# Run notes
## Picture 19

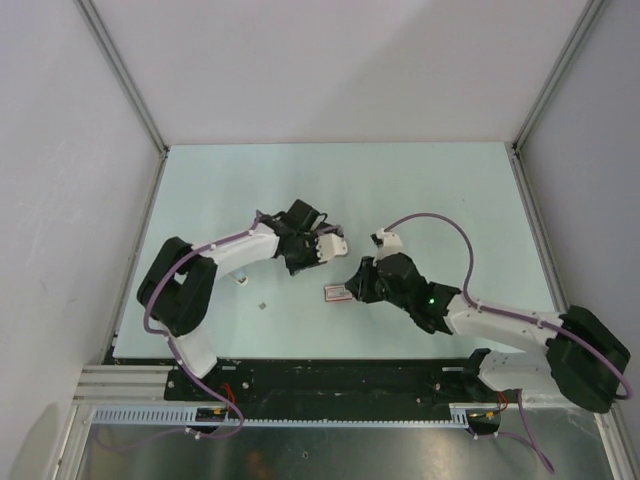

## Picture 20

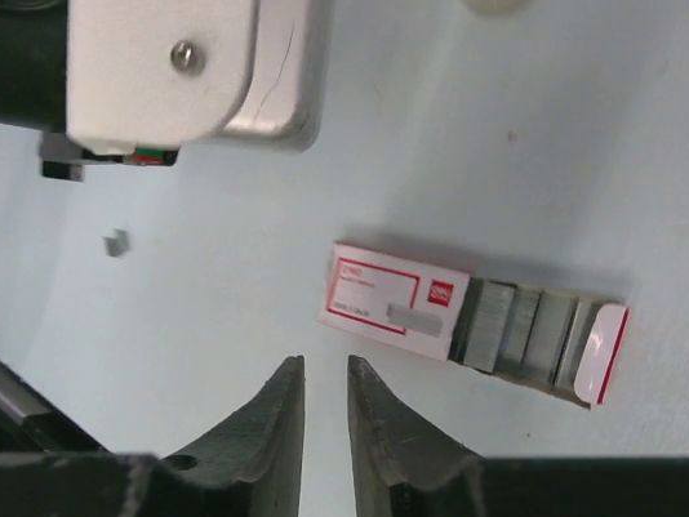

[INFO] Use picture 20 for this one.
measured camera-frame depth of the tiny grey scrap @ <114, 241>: 325 mm
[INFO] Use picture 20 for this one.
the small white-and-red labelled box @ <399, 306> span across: 35 mm
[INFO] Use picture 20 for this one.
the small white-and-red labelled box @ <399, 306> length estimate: 122 mm
